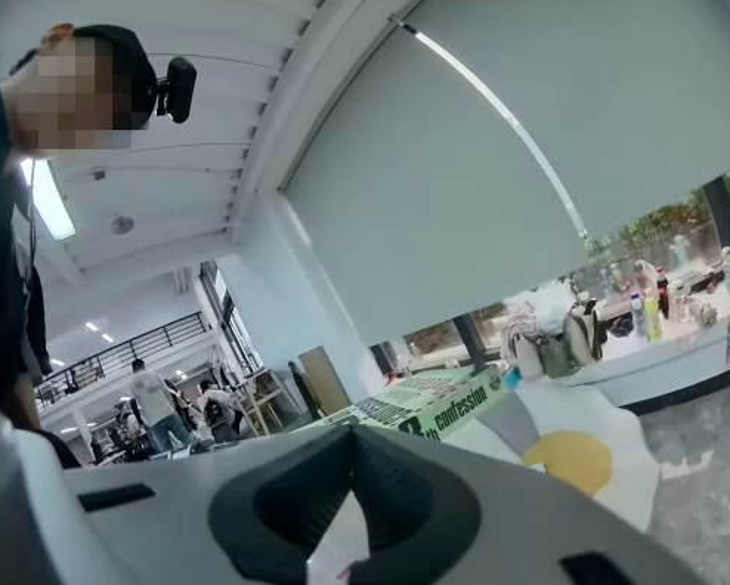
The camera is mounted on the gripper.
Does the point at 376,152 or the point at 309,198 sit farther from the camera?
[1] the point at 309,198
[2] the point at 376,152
1
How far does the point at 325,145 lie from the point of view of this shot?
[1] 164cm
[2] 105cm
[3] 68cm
1
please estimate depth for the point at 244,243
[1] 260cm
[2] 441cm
1
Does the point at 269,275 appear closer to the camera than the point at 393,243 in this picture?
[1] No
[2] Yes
1
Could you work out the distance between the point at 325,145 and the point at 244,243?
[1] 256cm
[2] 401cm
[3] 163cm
3
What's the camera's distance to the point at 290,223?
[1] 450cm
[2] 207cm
2
